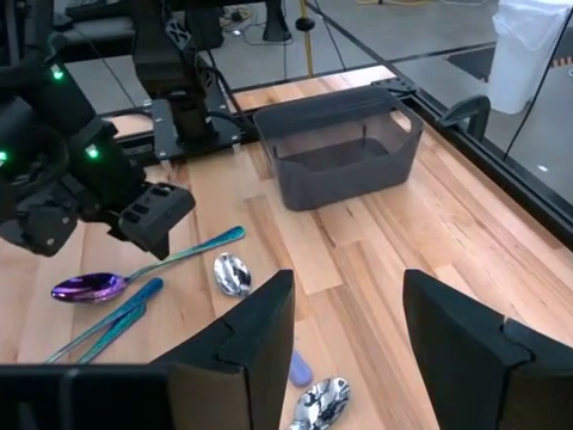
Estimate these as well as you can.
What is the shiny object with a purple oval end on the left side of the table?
It is a spoon with a blue-green handle.

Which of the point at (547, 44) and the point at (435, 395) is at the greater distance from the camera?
The point at (547, 44)

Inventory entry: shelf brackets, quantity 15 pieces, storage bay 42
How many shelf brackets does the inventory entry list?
15 pieces

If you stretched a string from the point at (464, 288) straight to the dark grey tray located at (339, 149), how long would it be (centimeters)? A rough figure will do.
29 cm

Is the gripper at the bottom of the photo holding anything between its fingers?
No, its fingers are open and it isn't holding anything.

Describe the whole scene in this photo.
A wooden tabletop holds a dark grey plastic bin and several pieces of cutlery, some of them in shiny blue, green and purple colours. A black robot arm with green lights reaches in from the left, and the black fingers of another gripper are at the bottom. Behind the table are a grey floor and a white bin with a liner.

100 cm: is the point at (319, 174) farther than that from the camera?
No

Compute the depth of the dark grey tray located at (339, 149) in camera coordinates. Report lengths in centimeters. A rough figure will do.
59 cm

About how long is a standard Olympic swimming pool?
An Olympic swimming pool is 50 metres long.

